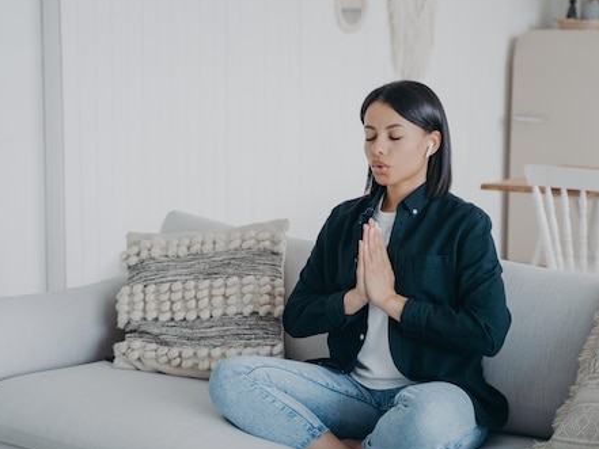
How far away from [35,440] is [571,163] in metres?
4.54

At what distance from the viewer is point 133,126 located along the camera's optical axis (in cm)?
433

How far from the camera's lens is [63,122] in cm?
405

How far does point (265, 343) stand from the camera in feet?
9.03

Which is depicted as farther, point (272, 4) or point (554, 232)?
point (272, 4)

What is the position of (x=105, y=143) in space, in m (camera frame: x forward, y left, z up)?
(4.22, 0.72, 0.30)

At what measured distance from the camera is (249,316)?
279 cm

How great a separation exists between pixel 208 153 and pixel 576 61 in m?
2.62

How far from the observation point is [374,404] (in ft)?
7.88

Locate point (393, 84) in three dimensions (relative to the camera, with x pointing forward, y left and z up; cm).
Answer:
(247, -21, 31)

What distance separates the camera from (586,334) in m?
2.34

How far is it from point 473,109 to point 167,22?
2.44 metres

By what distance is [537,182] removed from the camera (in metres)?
3.93

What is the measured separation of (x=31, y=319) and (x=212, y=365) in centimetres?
47

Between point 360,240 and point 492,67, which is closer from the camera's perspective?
point 360,240

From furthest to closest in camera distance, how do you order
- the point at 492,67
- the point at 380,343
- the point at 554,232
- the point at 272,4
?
the point at 492,67, the point at 272,4, the point at 554,232, the point at 380,343

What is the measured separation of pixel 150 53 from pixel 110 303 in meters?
1.60

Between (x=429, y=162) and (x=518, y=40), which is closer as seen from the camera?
(x=429, y=162)

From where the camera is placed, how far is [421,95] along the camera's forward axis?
2.45m

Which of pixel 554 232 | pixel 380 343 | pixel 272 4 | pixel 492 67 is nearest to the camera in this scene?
pixel 380 343

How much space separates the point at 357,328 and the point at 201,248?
621 mm

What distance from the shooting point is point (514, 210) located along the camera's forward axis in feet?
21.8

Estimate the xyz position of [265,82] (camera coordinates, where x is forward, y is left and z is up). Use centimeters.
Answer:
(491, 15, 62)
